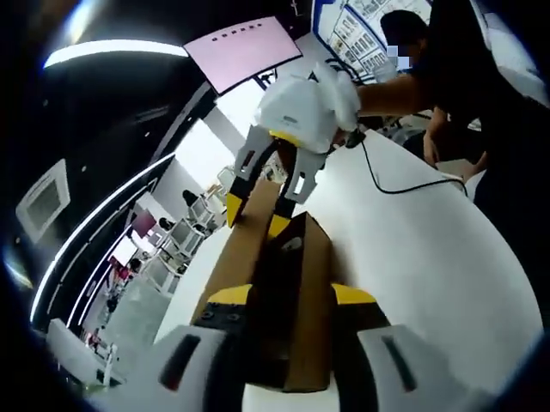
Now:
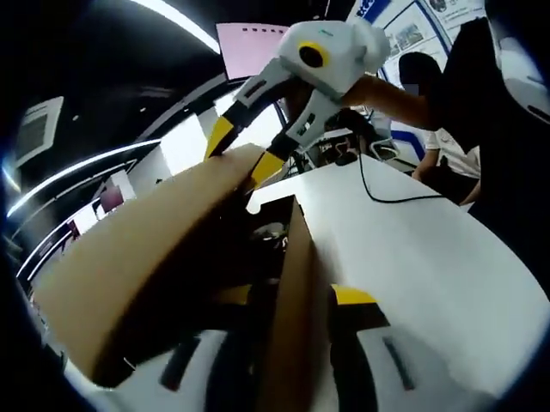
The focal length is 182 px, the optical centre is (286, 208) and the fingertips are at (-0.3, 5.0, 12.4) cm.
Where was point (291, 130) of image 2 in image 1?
[288, 193]
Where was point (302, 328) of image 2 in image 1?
[321, 322]
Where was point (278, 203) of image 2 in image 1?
[295, 220]
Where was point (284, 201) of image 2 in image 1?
[300, 218]
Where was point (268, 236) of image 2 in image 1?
[291, 249]
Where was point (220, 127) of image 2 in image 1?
[231, 203]
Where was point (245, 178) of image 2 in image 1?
[264, 233]
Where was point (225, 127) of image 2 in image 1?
[236, 202]
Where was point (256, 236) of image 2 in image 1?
[283, 251]
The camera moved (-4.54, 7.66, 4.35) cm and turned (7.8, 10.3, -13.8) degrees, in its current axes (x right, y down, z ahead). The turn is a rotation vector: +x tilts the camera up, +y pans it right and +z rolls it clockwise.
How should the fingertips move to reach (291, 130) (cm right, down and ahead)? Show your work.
In image 1: (288, 193)
Lens distortion: small
Without the rotation = (288, 193) rotated by (-7.8, -10.3, 13.8) degrees = (256, 215)
Parallax in y = 215 − 130 = 85 px
Pixels from centre = 215 − 208 = 7 px
Depth = (focal length × move down − pixels from centre × move ahead) ÷ parallax = (182 × 7.66 − 7 × 4.35) ÷ 85 = (1394.12 − 30.45) ÷ 85 = 1363.67 ÷ 85 = 16.0 cm
Right of the camera ≈ 0.5 cm
Down from the camera ≈ -7.3 cm
From the fingertips = (right, down, depth) − fingertips = (0.5, -7.3, 16.0) − (-0.3, 5.0, 12.4) = (0.8, -12.3, 3.6) cm
Is that point where the fingertips would close? no
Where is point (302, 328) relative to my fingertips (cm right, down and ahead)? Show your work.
In image 1: (321, 322)
Lens distortion: noticeable, but triangulation still works here
Without the rotation = (321, 322) rotated by (-7.8, -10.3, 13.8) degrees = (256, 361)
Parallax in x = 256 − 302 = -46 px
Pixels from centre = 256 − 286 = -30 px
Depth = (focal length × move right − pixels from centre × move ahead) ÷ parallax = (182 × (-4.54) − (-30) × 4.35) ÷ (-46) = (-826.28 − (-130.5)) ÷ (-46) = -695.78 ÷ (-46) = 15.1 cm
Right of the camera ≈ 1.6 cm
Down from the camera ≈ 11.8 cm
From the fingertips = (right, down, depth) − fingertips = (1.6, 11.8, 15.1) − (-0.3, 5.0, 12.4) = (1.9, 6.8, 2.7) cm
Is that point where the fingertips would close? no
